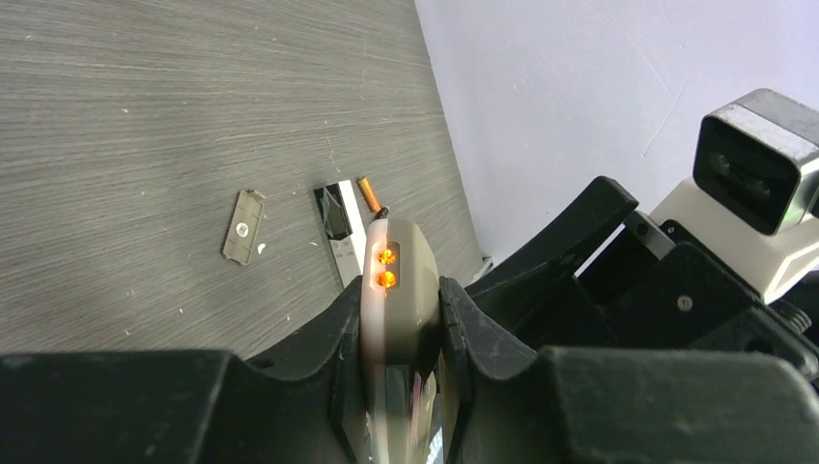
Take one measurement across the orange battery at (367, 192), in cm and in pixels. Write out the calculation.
True size ≈ 4.1 cm
Endpoints: (361, 179), (377, 211)
Size in the image = √((377 - 361)² + (211 - 179)²) = 36 px
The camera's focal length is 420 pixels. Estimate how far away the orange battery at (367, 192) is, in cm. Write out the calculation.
Distance = focal length × true size / size in the image = 420 × 4.1 / 36 = 47.8 cm
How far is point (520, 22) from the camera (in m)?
0.698
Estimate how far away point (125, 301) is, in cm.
24.1
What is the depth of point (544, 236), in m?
0.200
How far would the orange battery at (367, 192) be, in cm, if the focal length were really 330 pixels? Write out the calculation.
Distance = focal length × true size / size in the image = 330 × 4.1 / 36 = 37.6 cm
